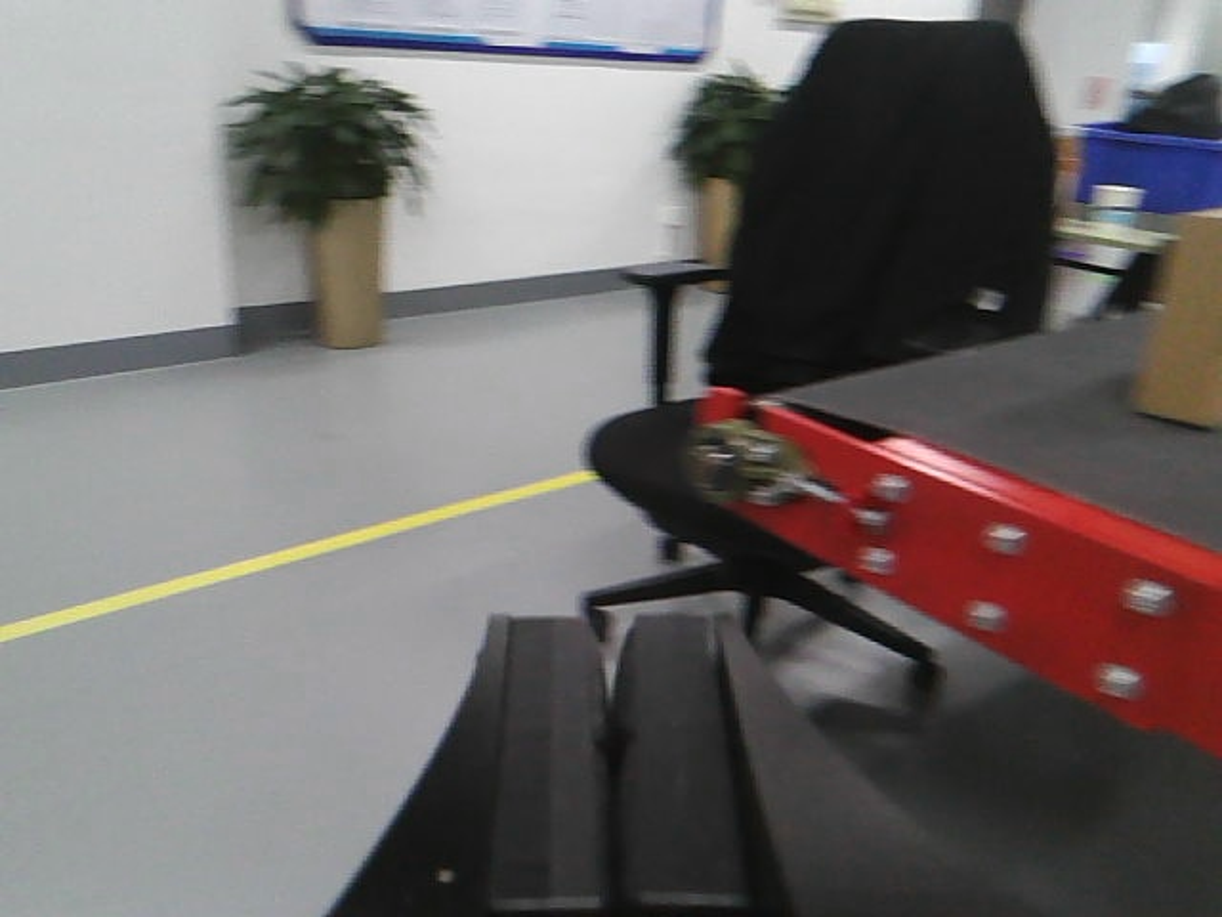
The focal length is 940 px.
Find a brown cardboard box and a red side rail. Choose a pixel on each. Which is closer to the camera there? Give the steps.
Brown cardboard box: at (1179, 342), depth ≈ 80.8 cm
Red side rail: at (991, 553), depth ≈ 63.2 cm
Comparison: 63.2 < 80.8
Closer: red side rail
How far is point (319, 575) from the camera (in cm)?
199.0
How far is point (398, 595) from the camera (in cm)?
193.8
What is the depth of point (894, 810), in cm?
8.2
